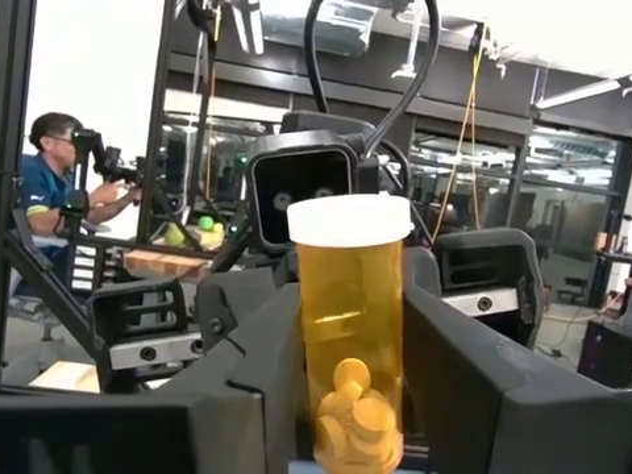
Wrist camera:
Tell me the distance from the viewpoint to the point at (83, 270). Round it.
6 ft
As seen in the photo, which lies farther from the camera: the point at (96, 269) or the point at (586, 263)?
the point at (586, 263)
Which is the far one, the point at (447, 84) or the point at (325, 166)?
the point at (447, 84)
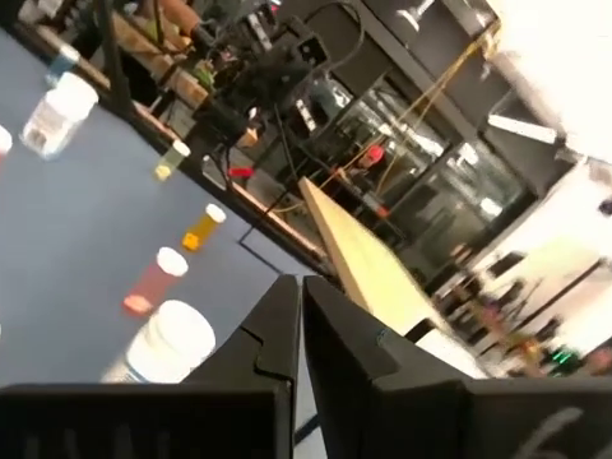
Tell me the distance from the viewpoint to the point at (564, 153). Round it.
14 ft
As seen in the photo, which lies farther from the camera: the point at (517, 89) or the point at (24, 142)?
the point at (517, 89)
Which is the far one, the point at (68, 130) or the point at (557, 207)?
the point at (557, 207)
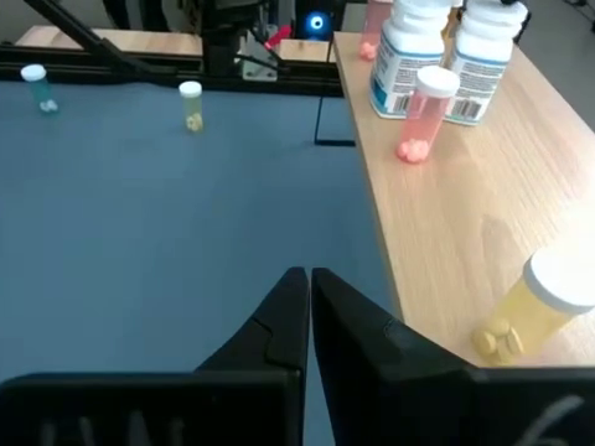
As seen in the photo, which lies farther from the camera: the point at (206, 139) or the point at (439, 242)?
the point at (206, 139)
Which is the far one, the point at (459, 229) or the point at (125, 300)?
the point at (125, 300)
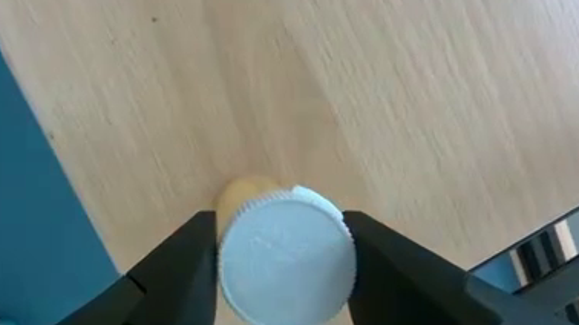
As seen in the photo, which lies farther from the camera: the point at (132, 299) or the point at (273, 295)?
the point at (273, 295)
